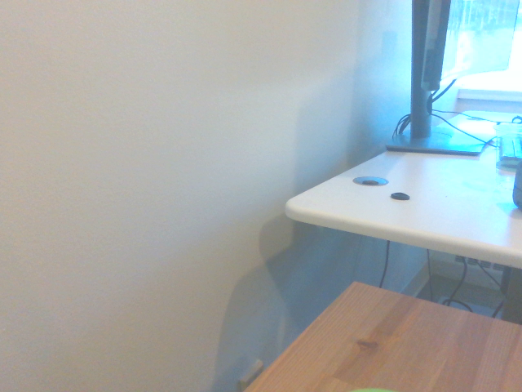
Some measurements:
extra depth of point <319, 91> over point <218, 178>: 228 mm.
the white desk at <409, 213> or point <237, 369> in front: The white desk at <409, 213>.
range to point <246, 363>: 938 mm.
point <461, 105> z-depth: 1935 mm.
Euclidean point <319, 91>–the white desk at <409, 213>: 335 mm.
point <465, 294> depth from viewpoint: 1911 mm.
